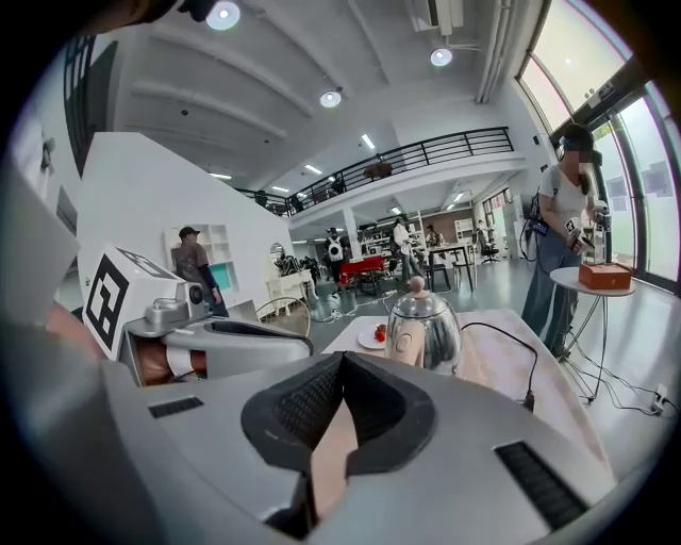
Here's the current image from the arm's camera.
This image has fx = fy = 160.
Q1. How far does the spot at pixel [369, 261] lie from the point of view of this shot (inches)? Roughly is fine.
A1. 120 in.

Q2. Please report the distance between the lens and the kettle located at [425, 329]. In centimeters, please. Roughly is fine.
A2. The depth is 22 cm.

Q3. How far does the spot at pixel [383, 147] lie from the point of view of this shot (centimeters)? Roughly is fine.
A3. Close to 416 cm.

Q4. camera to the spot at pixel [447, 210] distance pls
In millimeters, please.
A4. Approximately 5180 mm.

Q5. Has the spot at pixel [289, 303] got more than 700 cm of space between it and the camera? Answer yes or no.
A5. no

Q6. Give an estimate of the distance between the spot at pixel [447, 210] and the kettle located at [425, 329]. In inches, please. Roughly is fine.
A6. Approximately 263 in.

